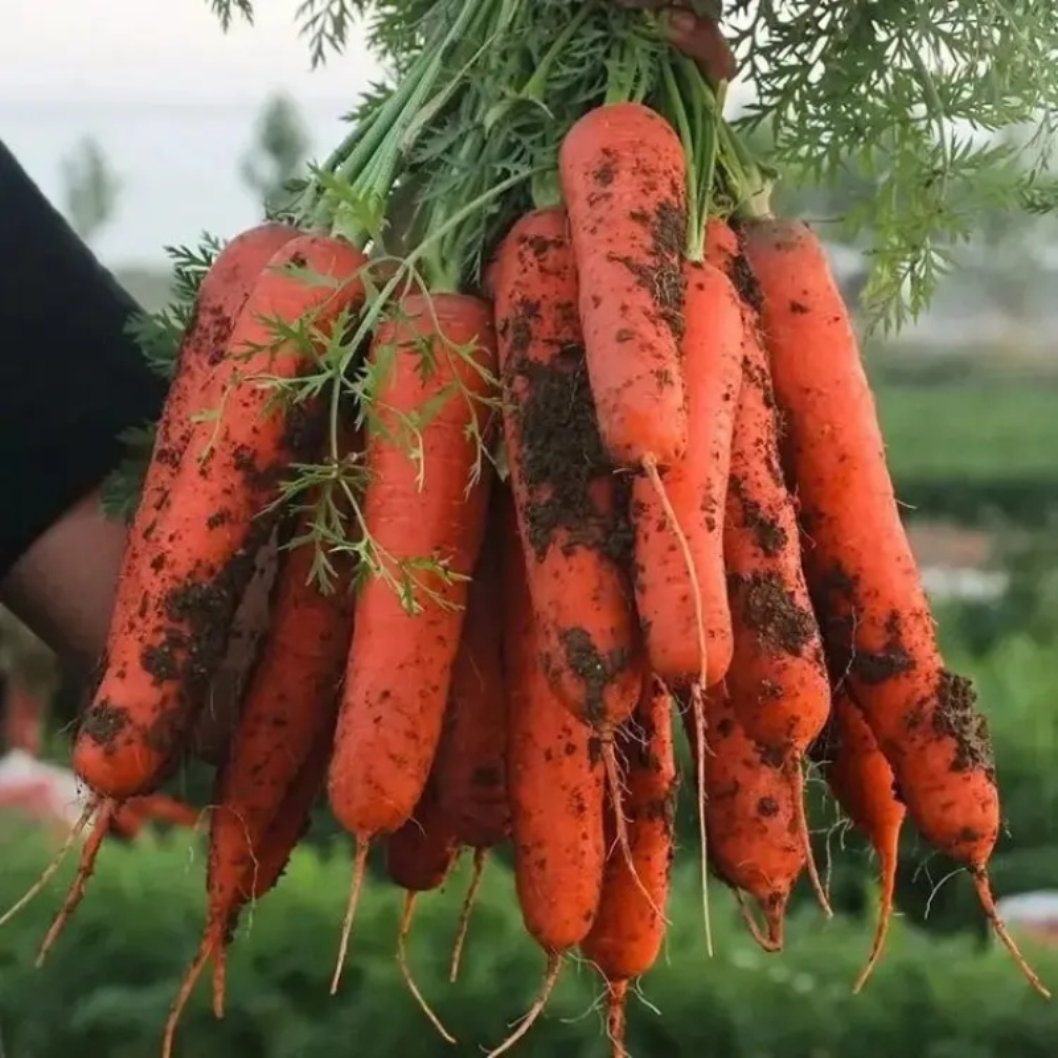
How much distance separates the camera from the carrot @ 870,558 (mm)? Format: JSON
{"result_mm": 655}
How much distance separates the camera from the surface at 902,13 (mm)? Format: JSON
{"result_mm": 654}
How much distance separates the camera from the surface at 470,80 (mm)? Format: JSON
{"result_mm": 644}
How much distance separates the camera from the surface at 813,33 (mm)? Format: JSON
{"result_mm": 666}
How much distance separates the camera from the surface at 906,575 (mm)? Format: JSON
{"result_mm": 659}
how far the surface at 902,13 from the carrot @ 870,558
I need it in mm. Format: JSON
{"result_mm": 161}
